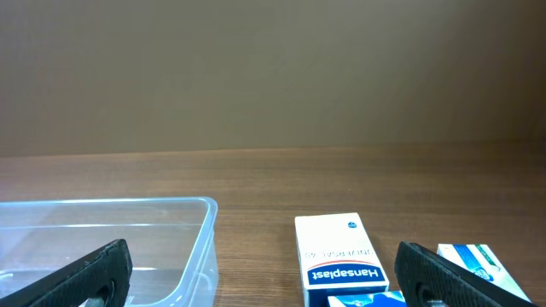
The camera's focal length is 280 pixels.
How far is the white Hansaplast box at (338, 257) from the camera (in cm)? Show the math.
Actual size ≈ 8.0 cm
Edge pixels: (300, 262), (375, 253)
Size in pixels = √((375 - 300)² + (262 - 253)²) = 76 px
Depth = focal length × actual size / size in pixels = 280 × 8.0 / 76 = 29.5 cm
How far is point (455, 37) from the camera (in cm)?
51.8
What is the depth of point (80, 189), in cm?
52.3
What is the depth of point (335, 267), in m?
0.277
